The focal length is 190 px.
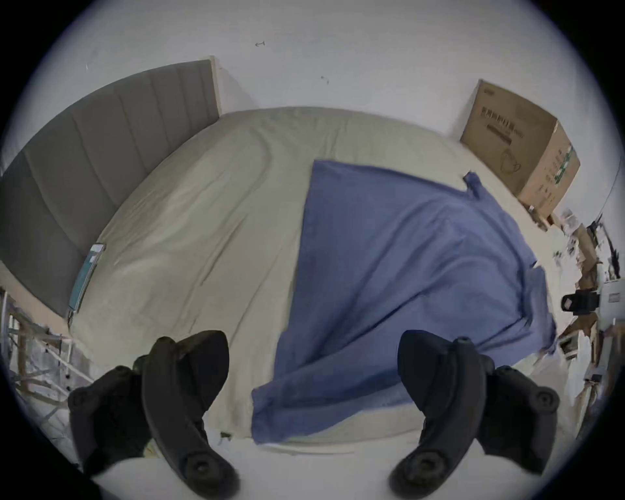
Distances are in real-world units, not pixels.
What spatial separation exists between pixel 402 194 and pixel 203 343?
0.396 meters

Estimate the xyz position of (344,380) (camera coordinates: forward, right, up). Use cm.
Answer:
(15.9, 3.3, -13.3)

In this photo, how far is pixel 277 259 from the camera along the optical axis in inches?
9.56

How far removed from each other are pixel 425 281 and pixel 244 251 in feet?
0.854

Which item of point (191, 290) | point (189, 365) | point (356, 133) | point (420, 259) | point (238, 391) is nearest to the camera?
point (189, 365)

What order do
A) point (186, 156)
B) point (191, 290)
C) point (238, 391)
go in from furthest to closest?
point (186, 156) > point (191, 290) > point (238, 391)

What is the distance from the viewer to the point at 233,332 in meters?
0.184

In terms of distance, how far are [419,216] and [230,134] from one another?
64.5 centimetres

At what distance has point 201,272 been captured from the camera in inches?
8.81

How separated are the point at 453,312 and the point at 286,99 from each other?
3.678 ft

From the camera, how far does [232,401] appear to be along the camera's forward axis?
0.455 ft

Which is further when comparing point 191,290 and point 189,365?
point 191,290

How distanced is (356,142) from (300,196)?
330 mm

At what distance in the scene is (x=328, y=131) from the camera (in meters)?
0.539

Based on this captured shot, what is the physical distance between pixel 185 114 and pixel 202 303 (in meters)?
0.784

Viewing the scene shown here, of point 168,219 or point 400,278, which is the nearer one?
point 400,278

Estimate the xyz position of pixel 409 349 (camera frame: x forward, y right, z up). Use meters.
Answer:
(0.081, 0.052, -0.053)

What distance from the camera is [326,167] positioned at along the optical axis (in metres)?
0.385

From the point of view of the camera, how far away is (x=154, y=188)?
34.8 cm

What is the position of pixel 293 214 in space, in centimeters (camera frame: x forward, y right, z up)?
(29.4, -3.2, 6.0)

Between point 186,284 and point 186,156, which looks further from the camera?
point 186,156

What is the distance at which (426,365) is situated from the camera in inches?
2.42

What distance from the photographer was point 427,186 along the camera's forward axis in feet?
1.208
